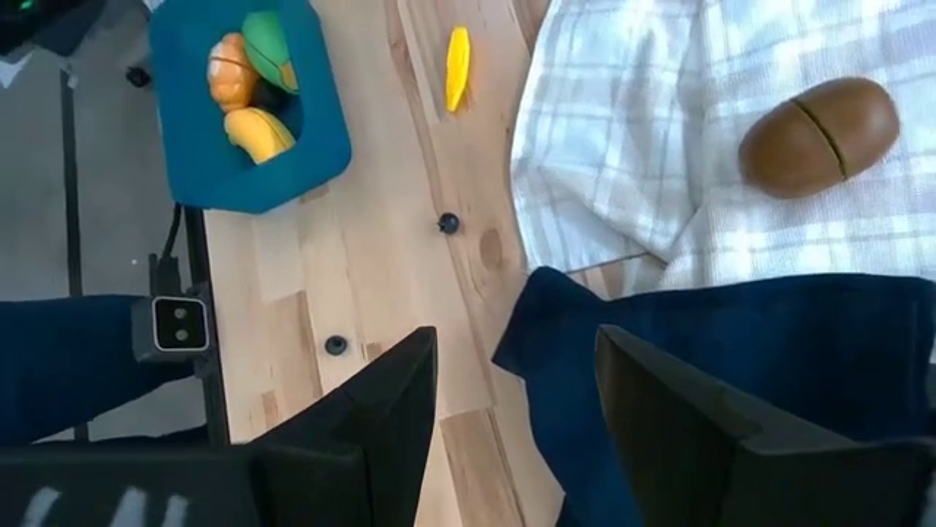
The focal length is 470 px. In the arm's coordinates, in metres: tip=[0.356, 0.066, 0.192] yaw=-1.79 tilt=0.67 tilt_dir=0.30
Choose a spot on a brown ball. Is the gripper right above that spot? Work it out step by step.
Brown ball: pixel (824, 136)
Spot straight below the gripper: (612, 356)
Offset right in the image ≈ 0.108 m
Offset up in the image ≈ 0.099 m
Image right, in the arm's axes = (cos(yaw), sin(yaw)) = (cos(-1.79), sin(-1.79)) = (-0.217, -0.976)
Image up, in the arm's axes = (-sin(yaw), cos(yaw)) = (0.976, -0.217)
Move = offset right × image right + offset up × image up = 0.108 × (-0.217, -0.976) + 0.099 × (0.976, -0.217) = (0.073, -0.127) m
Target = tip + move = (0.356, 0.066) + (0.073, -0.127) = (0.429, -0.061) m
Distance to move = √(0.073² + (-0.127)²) = 0.146 m
Lined up (within 0.02 m)? 0.146 ≥ 0.02, so no
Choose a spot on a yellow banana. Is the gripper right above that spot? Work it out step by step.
Yellow banana: pixel (255, 129)
Spot straight below the gripper: (612, 356)
Offset right in the image ≈ -0.260 m
Offset up in the image ≈ 0.177 m
Image right, in the arm's axes = (cos(yaw), sin(yaw)) = (cos(-1.79), sin(-1.79)) = (-0.217, -0.976)
Image up, in the arm's axes = (-sin(yaw), cos(yaw)) = (0.976, -0.217)
Move = offset right × image right + offset up × image up = -0.260 × (-0.217, -0.976) + 0.177 × (0.976, -0.217) = (0.229, 0.215) m
Target = tip + move = (0.356, 0.066) + (0.229, 0.215) = (0.585, 0.281) m
Distance to move = √(0.229² + 0.215²) = 0.314 m
Lined up (within 0.02 m)? 0.314 ≥ 0.02, so no
